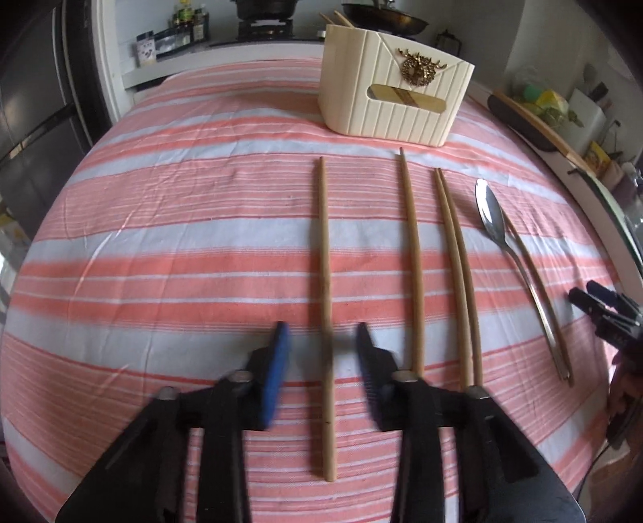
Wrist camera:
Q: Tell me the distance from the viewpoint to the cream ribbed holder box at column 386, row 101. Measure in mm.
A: 210 mm.
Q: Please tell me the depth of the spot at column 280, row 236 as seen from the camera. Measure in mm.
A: Approximately 159 mm.
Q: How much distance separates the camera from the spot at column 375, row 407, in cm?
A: 7.1 cm from the camera.
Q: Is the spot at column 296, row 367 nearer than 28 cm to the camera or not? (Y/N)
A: Y
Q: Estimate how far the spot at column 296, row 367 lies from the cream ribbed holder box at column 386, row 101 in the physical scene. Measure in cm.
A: roughly 25.3 cm
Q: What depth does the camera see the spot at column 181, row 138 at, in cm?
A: 21.9 cm from the camera.
